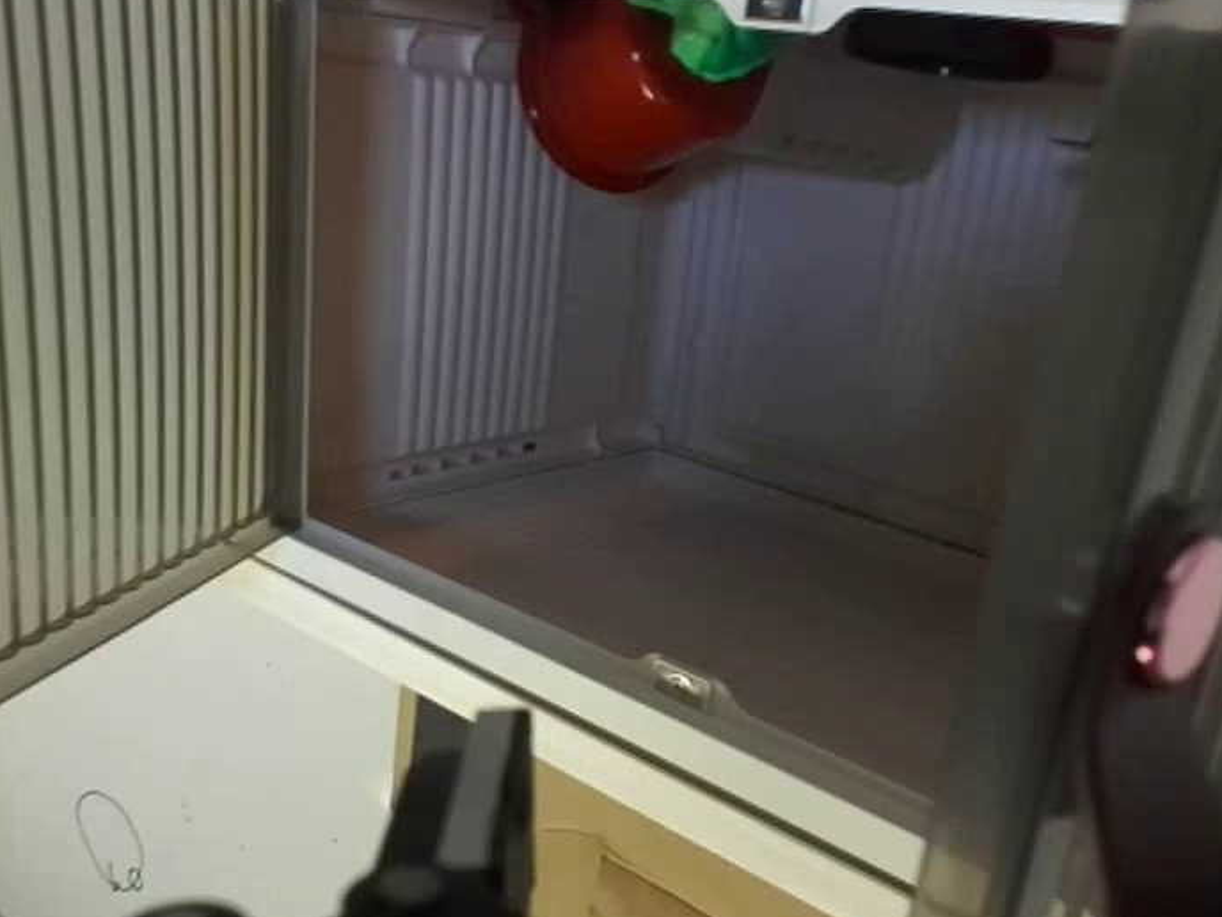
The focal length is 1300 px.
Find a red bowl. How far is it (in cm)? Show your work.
Pixel: (624, 111)
Edges: (521, 45), (708, 144)
Apparent size = √((708 − 521)² + (144 − 45)²) = 212 px
True size ≈ 8.9 cm
Depth = focal length × true size / apparent size = 1300 × 8.9 / 212 = 54.6 cm
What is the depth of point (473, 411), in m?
0.62
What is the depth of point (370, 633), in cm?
48.3
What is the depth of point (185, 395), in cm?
43.5
